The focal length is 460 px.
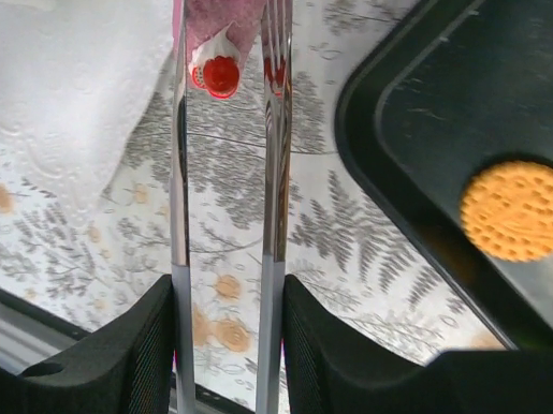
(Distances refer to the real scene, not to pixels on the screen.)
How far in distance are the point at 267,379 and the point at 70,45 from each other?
0.931 feet

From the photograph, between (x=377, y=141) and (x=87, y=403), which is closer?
(x=87, y=403)

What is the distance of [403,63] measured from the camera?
0.229 metres

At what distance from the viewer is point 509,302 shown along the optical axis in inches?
9.24

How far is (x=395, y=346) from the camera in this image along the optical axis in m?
0.279

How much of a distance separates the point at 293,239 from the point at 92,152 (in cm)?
15.7

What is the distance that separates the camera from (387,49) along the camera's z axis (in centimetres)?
21.2

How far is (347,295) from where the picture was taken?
0.283m

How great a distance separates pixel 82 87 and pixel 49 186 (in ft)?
0.275

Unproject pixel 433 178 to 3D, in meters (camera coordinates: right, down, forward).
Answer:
(0.079, -0.014, 0.242)

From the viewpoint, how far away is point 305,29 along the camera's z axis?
24.8 cm

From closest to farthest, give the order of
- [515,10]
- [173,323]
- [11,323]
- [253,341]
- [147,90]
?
1. [173,323]
2. [515,10]
3. [147,90]
4. [253,341]
5. [11,323]

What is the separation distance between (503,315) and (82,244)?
312 mm

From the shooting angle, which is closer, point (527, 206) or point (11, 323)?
point (527, 206)

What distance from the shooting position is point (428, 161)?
240 mm

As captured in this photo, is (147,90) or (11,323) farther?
(11,323)

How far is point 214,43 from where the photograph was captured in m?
0.140

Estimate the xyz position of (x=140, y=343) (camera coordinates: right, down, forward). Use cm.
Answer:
(-2.7, 2.7, 8.7)

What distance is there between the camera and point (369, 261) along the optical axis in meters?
0.270

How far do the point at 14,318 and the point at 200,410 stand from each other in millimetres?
246

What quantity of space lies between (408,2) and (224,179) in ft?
0.470

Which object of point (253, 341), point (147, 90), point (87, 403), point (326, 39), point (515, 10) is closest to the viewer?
point (87, 403)

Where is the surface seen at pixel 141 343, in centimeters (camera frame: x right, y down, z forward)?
(-2.7, 2.7, 8.8)
